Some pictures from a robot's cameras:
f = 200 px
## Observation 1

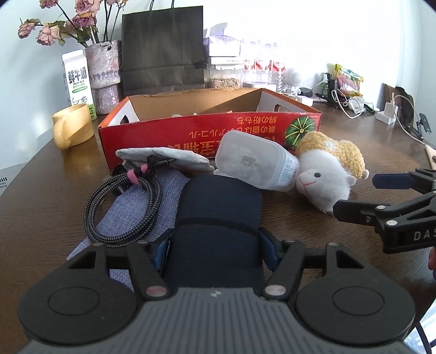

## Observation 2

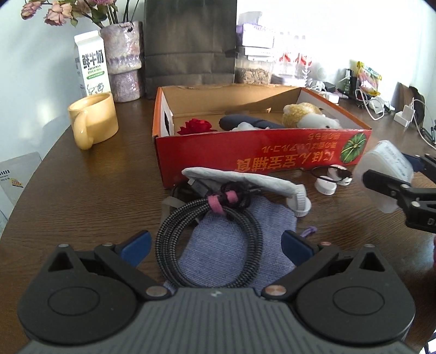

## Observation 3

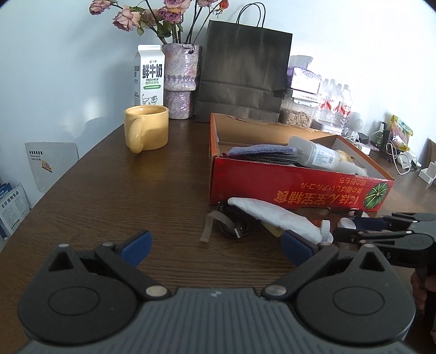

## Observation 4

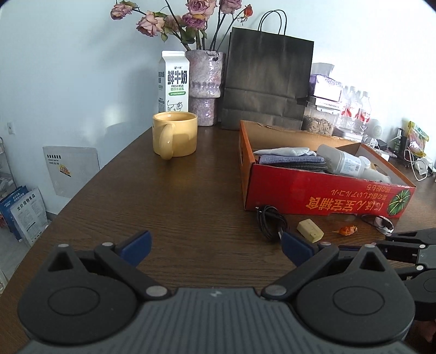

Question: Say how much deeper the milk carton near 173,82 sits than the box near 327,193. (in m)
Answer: 0.254

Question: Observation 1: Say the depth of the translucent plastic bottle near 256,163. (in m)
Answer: 0.168

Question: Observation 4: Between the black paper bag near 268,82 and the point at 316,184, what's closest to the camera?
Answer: point at 316,184

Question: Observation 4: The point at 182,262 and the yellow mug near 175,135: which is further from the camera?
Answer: yellow mug near 175,135

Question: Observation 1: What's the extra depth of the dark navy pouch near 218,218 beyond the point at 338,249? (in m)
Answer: 0.054

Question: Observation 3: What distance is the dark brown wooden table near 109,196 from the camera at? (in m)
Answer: 0.263

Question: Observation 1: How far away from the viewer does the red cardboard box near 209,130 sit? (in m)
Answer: 0.257

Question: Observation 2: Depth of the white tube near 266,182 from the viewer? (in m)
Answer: 0.169

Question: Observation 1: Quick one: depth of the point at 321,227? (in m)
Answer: 0.184

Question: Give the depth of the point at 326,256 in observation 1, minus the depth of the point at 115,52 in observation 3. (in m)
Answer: -0.491

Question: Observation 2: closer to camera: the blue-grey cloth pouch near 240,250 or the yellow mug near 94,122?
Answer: blue-grey cloth pouch

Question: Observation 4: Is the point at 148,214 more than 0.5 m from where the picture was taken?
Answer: Nope.

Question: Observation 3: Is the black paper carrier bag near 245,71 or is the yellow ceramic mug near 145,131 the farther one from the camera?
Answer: black paper carrier bag

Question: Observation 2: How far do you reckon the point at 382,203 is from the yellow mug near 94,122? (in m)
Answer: 0.430

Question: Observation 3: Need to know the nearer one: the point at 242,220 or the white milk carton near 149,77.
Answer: point at 242,220

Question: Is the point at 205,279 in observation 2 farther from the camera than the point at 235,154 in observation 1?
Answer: Nope.

